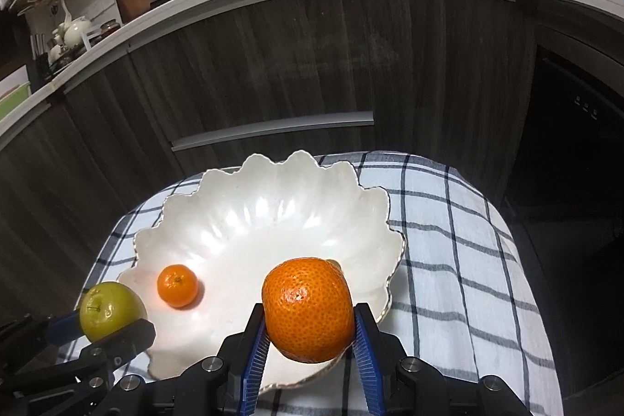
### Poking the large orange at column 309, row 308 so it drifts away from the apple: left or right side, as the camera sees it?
left

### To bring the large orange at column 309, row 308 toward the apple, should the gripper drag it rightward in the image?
no

